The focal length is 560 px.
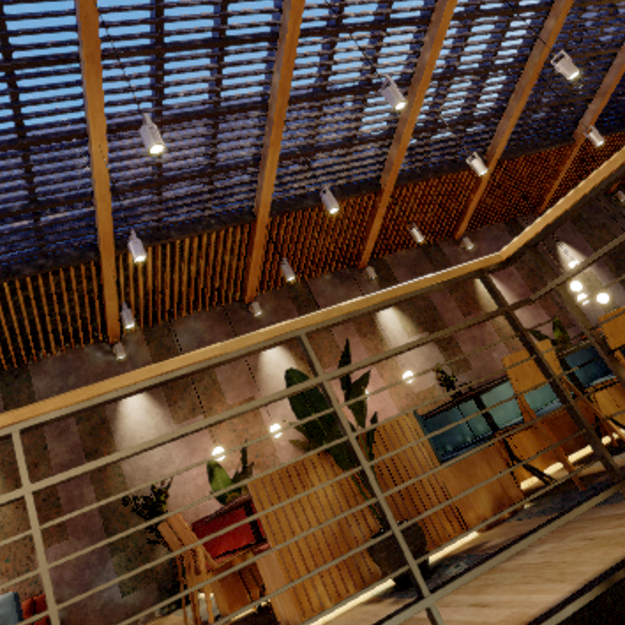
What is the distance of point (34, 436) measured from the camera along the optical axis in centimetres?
887

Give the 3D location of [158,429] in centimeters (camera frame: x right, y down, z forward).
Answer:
(-262, 191, 958)

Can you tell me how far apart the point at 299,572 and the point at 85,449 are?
665 centimetres

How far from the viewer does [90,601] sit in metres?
8.38

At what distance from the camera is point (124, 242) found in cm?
848

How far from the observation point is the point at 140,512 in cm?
870

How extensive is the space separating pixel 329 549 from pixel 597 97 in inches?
480

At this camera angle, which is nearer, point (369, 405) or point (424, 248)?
point (369, 405)

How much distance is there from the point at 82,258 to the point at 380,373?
6056 millimetres

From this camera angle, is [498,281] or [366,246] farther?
[498,281]

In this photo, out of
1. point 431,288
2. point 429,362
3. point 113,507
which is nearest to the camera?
point 431,288

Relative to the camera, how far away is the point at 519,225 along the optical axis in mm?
14414

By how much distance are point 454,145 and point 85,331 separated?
779 cm

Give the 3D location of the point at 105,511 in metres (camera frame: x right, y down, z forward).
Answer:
(-3.21, 2.98, 8.86)

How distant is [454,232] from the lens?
1339 cm

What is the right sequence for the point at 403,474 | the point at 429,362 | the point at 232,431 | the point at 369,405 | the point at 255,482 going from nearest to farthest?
the point at 255,482 < the point at 403,474 < the point at 232,431 < the point at 369,405 < the point at 429,362

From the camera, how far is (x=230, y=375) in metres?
10.4

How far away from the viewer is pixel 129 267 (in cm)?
883

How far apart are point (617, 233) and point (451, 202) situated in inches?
215

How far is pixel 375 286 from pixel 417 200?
2.00 metres

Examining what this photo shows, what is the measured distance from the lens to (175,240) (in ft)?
29.1

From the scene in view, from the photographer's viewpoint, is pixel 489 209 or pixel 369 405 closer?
pixel 369 405

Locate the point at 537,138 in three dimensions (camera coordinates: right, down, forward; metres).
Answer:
(4.78, -3.82, 12.50)
